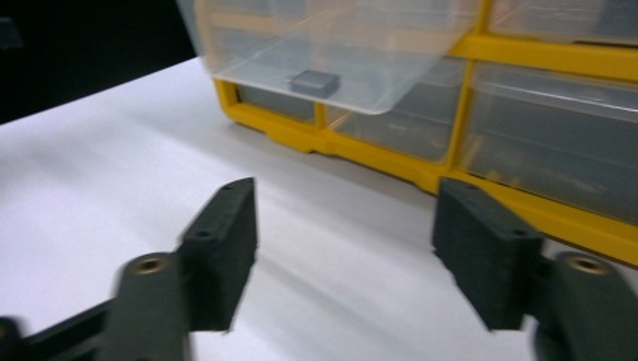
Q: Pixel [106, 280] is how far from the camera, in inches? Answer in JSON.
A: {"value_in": 8.5}
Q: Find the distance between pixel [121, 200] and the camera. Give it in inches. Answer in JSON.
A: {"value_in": 11.1}
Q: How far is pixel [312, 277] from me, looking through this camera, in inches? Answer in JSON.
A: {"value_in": 8.1}
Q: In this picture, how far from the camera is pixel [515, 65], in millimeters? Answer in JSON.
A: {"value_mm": 176}
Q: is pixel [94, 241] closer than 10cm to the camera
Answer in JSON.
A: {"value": false}
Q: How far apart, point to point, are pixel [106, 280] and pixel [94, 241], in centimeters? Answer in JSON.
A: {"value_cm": 4.7}
